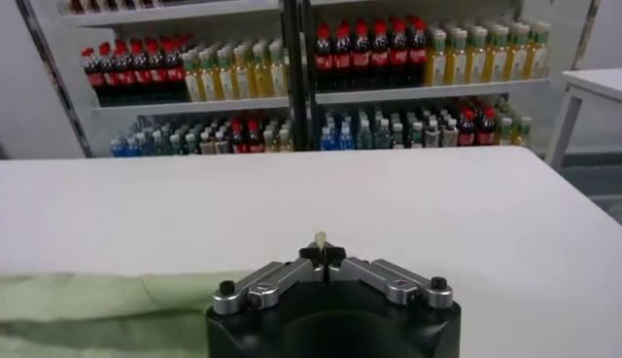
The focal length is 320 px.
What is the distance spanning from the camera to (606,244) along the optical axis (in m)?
0.364

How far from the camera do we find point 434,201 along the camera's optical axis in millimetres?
463

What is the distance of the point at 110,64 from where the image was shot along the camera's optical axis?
1.317 metres

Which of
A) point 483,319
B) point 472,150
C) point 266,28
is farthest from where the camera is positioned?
point 266,28

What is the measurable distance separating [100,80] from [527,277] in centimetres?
160.9

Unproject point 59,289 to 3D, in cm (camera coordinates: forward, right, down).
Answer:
(36.8, -29.4, 12.2)

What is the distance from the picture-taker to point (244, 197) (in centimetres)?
51.1

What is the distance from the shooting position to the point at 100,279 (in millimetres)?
377

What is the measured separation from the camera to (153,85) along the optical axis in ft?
4.417

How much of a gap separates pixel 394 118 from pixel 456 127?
0.256 m

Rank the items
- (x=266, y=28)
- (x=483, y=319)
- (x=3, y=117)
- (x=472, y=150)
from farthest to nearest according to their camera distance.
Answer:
(x=3, y=117) → (x=266, y=28) → (x=472, y=150) → (x=483, y=319)

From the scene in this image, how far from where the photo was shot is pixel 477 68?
120.7 cm

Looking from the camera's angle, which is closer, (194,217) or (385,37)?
(194,217)

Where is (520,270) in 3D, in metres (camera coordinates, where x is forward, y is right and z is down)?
(0.342, 0.220, 0.094)

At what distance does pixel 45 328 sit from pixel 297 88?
3.344ft

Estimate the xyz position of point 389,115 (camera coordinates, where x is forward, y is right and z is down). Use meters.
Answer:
(1.450, 0.336, -0.304)

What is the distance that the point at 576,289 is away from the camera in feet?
1.037

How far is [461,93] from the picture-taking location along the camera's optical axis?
123.2 cm

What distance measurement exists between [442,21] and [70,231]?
1548 millimetres

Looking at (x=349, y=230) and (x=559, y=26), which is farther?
(x=559, y=26)

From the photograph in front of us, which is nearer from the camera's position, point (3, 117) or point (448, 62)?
point (448, 62)

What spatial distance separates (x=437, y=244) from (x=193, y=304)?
0.935 feet

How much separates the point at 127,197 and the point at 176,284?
255 mm
